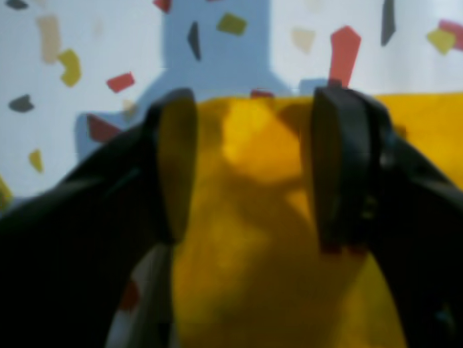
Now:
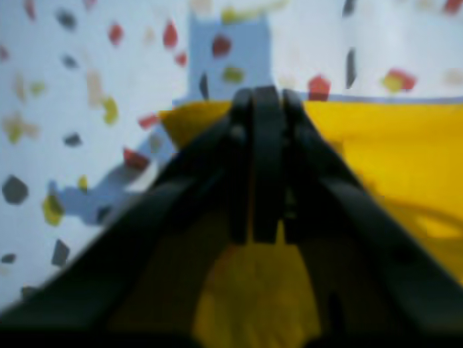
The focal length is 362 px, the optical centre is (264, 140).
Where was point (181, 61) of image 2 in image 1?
[164, 5]
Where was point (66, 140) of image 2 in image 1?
[12, 103]
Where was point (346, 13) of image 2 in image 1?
out of view
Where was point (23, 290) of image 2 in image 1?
out of view
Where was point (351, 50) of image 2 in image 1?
out of view
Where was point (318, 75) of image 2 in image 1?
[345, 27]
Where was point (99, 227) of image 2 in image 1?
hidden
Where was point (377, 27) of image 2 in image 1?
out of view
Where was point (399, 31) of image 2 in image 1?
out of view
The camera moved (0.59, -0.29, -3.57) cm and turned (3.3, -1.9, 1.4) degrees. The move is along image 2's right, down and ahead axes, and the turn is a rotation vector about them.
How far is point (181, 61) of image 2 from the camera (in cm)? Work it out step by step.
Same point in image 1: (164, 5)
Lens distortion: small
Without the rotation = (164, 5) rotated by (-3.3, 1.9, -1.4) degrees = (176, 32)
Disparity in y = 32 - 61 = -29 px
Pixels from centre = 32 - 140 = -108 px
Depth = (focal length * move down - pixels from centre * move ahead) / disparity = (362 * (-0.29) - (-108) * (-3.57)) / (-29) = (-104.98 - 385.56) / (-29) = -490.54 / (-29) = 16.9 cm
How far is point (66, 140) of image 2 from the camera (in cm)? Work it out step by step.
Same point in image 1: (12, 103)
Lens distortion: small
Without the rotation = (12, 103) rotated by (-3.3, 1.9, -1.4) degrees = (30, 130)
Disparity in x = 30 - 66 = -36 px
Pixels from centre = 30 - 264 = -234 px
Depth = (focal length * move right - pixels from centre * move ahead) / disparity = (362 * 0.59 - (-234) * (-3.57)) / (-36) = (213.58 - 835.38) / (-36) = -621.8 / (-36) = 17.3 cm
